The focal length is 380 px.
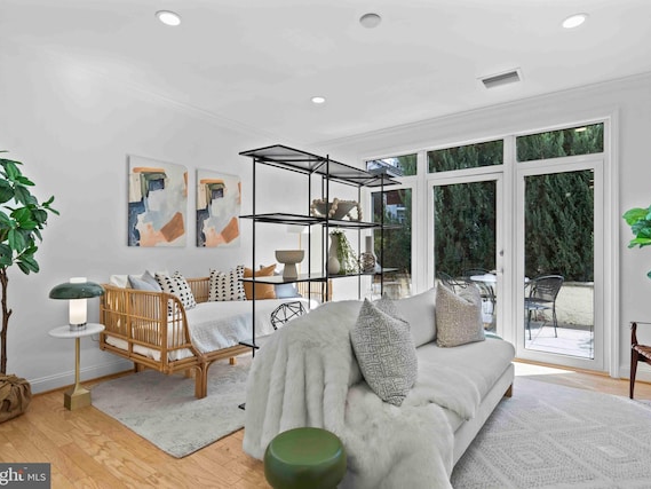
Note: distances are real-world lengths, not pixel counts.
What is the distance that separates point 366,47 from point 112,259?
112 inches

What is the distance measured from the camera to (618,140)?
337 cm

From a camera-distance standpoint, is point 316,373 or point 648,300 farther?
point 648,300

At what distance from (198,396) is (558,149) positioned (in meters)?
4.02

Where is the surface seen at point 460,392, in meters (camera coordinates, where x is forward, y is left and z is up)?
(1.84, -0.66, -0.72)

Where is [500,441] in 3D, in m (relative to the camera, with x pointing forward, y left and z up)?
(2.24, -1.04, -1.17)

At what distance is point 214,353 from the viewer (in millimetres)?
3053

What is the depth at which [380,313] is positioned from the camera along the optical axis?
1.90 metres

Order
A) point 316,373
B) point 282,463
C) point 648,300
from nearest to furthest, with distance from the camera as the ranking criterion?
point 282,463 < point 316,373 < point 648,300

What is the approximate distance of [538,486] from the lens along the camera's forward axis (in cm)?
182

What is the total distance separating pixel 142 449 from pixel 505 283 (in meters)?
3.56

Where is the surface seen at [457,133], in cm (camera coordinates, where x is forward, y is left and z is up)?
(432, -151, 127)

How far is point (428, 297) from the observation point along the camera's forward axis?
2.93m

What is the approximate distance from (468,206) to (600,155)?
1317 millimetres

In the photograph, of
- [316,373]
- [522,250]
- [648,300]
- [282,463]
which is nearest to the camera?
[282,463]

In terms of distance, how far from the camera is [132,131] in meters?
3.66

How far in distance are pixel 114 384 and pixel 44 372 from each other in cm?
53

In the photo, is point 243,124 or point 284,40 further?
point 243,124

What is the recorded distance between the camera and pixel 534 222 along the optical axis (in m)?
3.89

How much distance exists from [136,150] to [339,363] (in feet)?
10.0

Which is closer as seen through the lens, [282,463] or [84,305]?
[282,463]

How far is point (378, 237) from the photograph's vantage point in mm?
5225

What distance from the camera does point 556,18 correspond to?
2.49 metres
